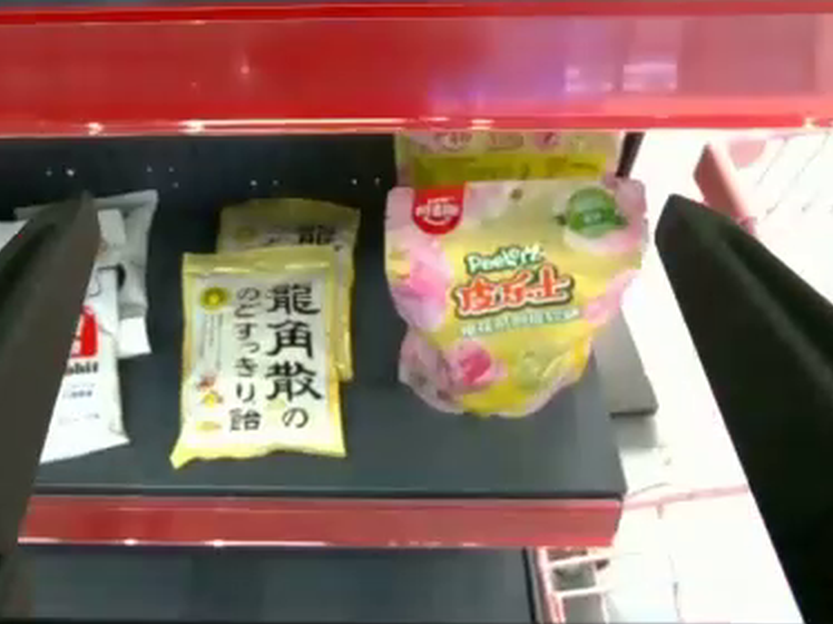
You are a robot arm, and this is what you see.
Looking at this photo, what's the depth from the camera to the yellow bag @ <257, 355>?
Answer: 58.4 centimeters
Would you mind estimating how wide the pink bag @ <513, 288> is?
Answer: 15.2 centimeters
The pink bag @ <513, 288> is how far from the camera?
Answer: 48.8 centimeters
